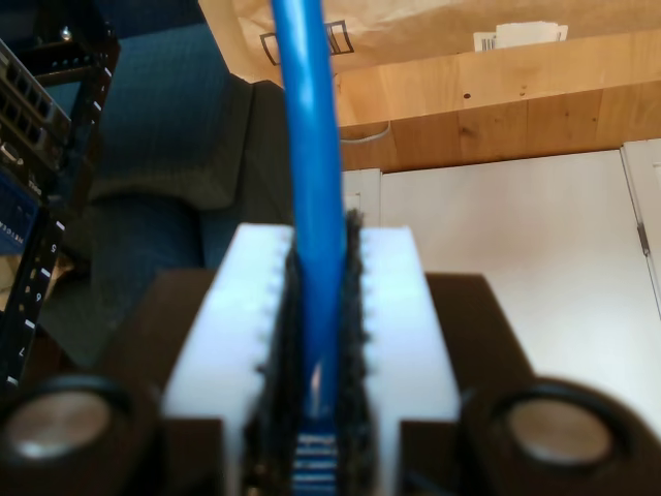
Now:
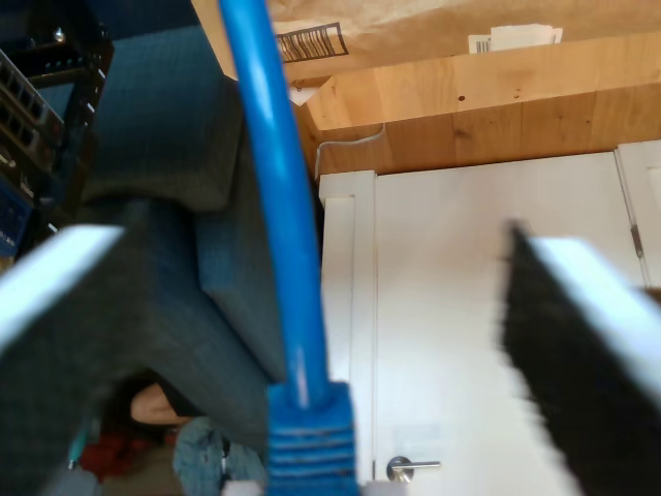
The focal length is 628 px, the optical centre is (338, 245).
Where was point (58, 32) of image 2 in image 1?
[64, 31]
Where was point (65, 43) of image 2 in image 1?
[72, 42]
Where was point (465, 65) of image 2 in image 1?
[470, 63]
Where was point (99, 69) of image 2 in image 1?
[106, 68]
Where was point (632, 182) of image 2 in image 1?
[638, 180]
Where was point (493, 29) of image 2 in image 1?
[498, 26]
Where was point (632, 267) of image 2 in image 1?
[638, 265]
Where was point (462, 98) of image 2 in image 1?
[467, 96]
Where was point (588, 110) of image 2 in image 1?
[594, 107]
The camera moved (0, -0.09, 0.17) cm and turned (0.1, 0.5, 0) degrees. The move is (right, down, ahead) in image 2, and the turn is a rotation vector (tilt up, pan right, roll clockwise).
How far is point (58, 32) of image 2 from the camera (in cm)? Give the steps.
Match in image 1: (64, 31)
Lens distortion: small
Without the rotation = (64, 31) rotated by (-0.1, -0.5, 0) degrees = (58, 31)
Disparity in y = 31 - 32 = -1 px, too small to triangulate
Depth ≈ 62.6 cm
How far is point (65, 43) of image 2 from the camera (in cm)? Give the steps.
Match in image 1: (72, 42)
Lens distortion: small
Without the rotation = (72, 42) rotated by (-0.1, -0.5, 0) degrees = (66, 42)
Disparity in x = 66 - 65 = 1 px, too small to triangulate
Depth ≈ 63.2 cm
